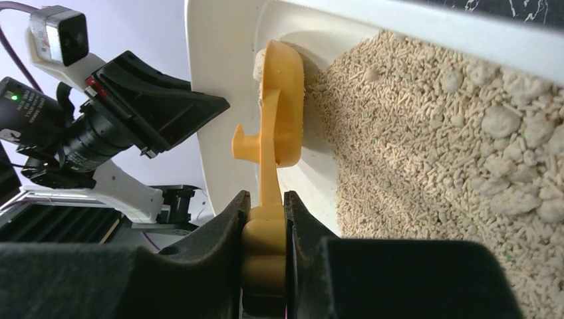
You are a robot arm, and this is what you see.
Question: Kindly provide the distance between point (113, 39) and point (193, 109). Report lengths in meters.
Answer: 0.524 meters

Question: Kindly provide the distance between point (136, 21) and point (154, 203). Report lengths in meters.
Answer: 0.422 meters

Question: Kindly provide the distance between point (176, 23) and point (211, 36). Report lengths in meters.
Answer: 0.464 meters

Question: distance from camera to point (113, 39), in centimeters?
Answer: 66.4 centimeters

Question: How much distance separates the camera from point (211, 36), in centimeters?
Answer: 26.6 centimeters

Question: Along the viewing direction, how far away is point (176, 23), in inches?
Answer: 25.5 inches

